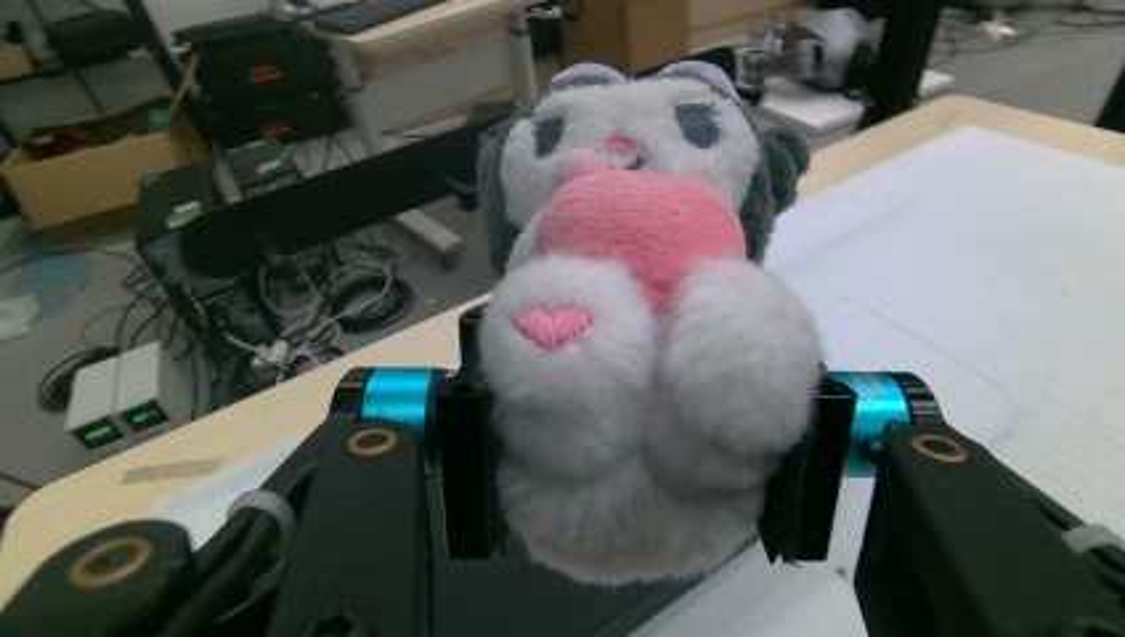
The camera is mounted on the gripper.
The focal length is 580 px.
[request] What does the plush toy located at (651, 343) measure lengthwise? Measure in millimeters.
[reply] Best guess, 74 mm.
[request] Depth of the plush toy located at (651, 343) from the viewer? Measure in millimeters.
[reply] I'd say 69 mm.
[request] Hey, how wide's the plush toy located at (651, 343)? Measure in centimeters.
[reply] I'd put it at 4.1 cm.
